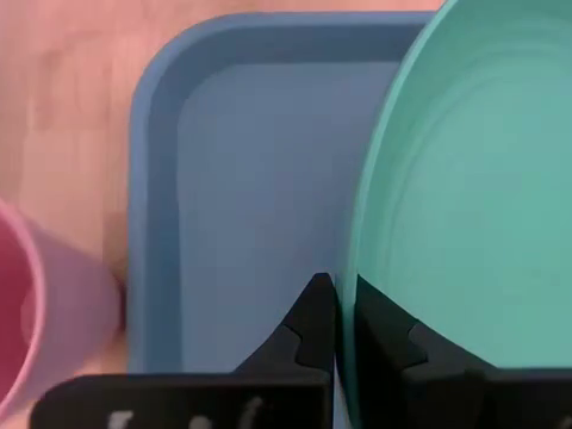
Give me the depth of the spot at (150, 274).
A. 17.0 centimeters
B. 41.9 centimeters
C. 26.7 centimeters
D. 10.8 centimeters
A.

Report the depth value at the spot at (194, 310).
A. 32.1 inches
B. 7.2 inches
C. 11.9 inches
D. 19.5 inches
B.

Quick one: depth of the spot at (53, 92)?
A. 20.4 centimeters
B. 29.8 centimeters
A.

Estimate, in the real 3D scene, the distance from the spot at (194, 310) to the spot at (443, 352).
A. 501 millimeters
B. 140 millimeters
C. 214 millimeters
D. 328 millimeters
B.

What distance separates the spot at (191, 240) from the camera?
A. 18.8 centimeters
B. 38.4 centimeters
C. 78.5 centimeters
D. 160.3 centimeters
A.

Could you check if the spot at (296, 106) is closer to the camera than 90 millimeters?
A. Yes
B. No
B.

